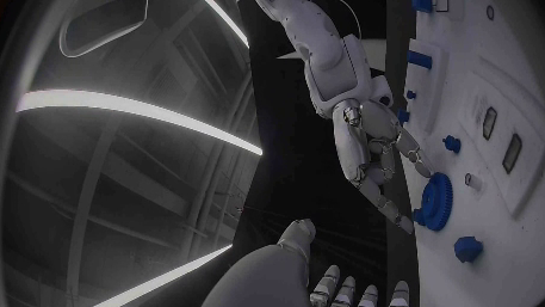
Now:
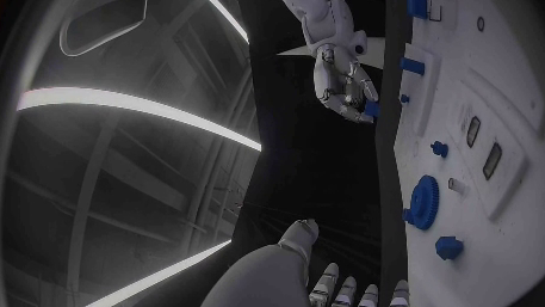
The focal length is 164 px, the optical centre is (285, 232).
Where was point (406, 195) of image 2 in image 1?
[414, 195]
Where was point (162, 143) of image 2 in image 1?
[163, 148]
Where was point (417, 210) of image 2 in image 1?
[429, 210]
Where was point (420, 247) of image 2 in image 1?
[432, 250]
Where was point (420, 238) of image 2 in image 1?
[432, 240]
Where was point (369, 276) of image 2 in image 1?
[372, 280]
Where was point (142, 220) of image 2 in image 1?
[142, 224]
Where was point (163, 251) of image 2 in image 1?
[164, 256]
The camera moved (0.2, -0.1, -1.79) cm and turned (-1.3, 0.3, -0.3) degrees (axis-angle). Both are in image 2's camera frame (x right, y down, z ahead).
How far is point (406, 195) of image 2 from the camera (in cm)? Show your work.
In image 1: (414, 195)
Lens distortion: too large to triangulate
Depth: about 23.7 cm
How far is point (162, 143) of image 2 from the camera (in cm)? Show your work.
In image 1: (163, 148)
Lens distortion: too large to triangulate
Depth: about 163.9 cm
